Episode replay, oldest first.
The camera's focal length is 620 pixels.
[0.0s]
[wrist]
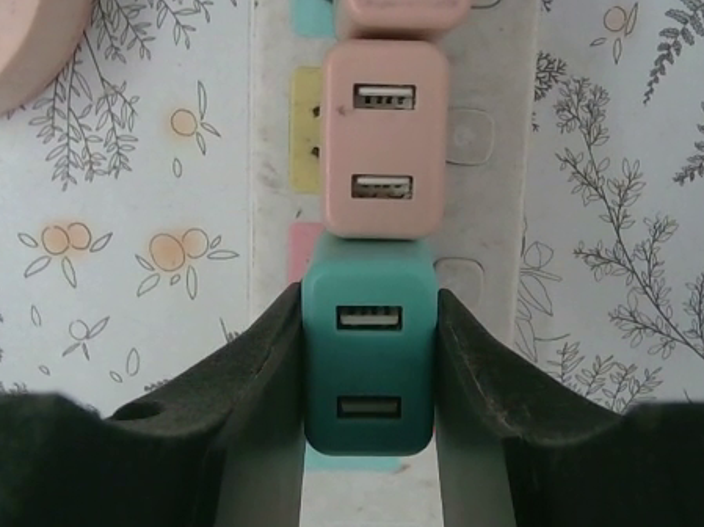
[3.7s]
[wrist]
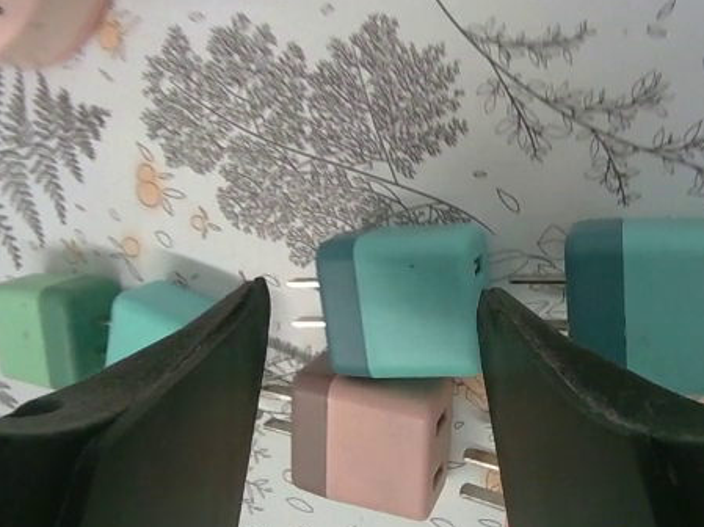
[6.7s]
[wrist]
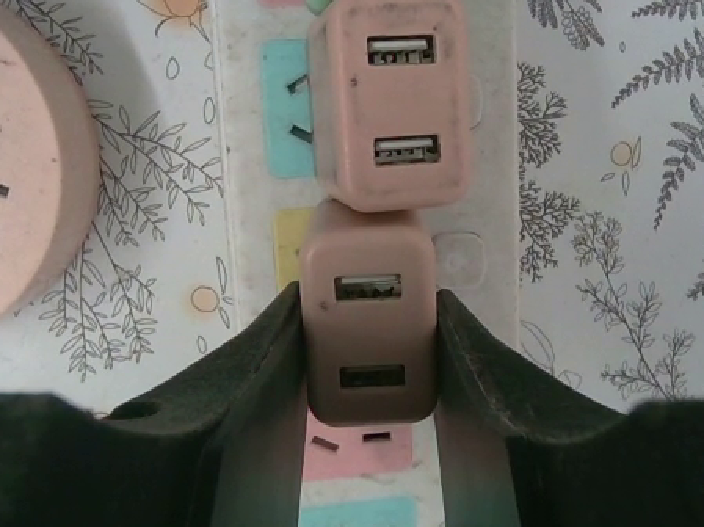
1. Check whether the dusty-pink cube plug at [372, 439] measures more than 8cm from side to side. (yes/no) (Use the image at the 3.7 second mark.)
No
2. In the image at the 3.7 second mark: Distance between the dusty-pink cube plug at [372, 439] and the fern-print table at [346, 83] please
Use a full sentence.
The Euclidean distance from the dusty-pink cube plug at [372, 439] to the fern-print table at [346, 83] measures 10.8cm.
